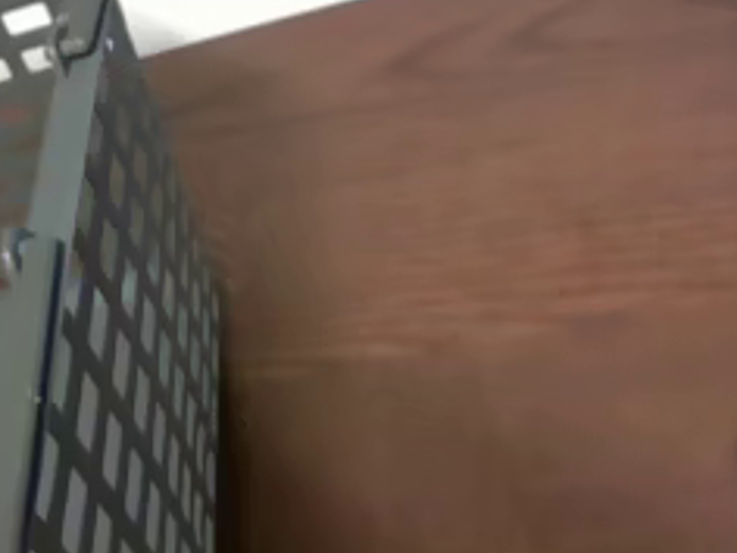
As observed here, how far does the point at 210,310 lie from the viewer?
1.779ft

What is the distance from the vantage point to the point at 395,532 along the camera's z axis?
0.496 m

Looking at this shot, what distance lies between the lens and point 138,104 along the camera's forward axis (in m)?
0.422

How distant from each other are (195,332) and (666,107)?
32.7cm

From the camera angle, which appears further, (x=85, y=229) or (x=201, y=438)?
(x=201, y=438)

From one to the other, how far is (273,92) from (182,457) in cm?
38.7

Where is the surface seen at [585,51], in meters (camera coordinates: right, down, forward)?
(0.135, -0.145, 0.691)

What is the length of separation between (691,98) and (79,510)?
0.486 metres

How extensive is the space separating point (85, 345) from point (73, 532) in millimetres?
57

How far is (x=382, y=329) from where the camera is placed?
0.579 m

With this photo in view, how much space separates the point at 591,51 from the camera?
2.264 feet

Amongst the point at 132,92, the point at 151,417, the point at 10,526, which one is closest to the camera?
the point at 10,526

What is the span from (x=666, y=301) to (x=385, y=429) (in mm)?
155

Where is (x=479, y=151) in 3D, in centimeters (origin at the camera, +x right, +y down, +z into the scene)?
(6.5, -7.8, 65.3)

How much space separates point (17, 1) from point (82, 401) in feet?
0.864

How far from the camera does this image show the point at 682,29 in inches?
26.85

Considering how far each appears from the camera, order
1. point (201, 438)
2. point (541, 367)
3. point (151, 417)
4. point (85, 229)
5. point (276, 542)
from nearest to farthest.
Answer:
point (85, 229) < point (151, 417) < point (201, 438) < point (276, 542) < point (541, 367)

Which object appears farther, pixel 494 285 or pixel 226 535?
pixel 494 285

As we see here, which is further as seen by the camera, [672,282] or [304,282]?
[304,282]

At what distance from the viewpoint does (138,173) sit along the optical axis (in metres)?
0.401

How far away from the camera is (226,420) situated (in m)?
0.560

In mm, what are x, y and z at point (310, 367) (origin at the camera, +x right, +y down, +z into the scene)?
(-34, 50, 572)

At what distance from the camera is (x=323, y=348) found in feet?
1.895
